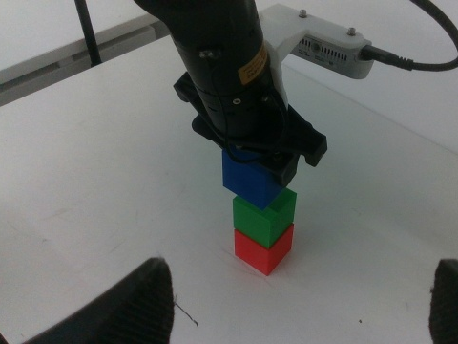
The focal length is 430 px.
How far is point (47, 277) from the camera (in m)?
0.49
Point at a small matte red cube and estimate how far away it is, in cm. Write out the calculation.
Position in the image: (263, 258)
Edge pixels: (236, 254), (290, 248)
Span in pixels = √((290 − 236)² + (254 − 248)²) = 54 px
Physical span ≈ 6.5 cm
Depth = focal length × physical span / span in pixels = 430 × 6.5 / 54 = 51.8 cm
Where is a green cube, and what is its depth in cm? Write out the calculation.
Position in the image: (263, 225)
Edge pixels: (234, 225), (293, 215)
Span in pixels = √((293 − 234)² + (225 − 215)²) = 60 px
Physical span ≈ 6.7 cm
Depth = focal length × physical span / span in pixels = 430 × 6.7 / 60 = 48.0 cm
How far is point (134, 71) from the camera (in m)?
0.78
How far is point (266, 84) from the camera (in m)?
0.29
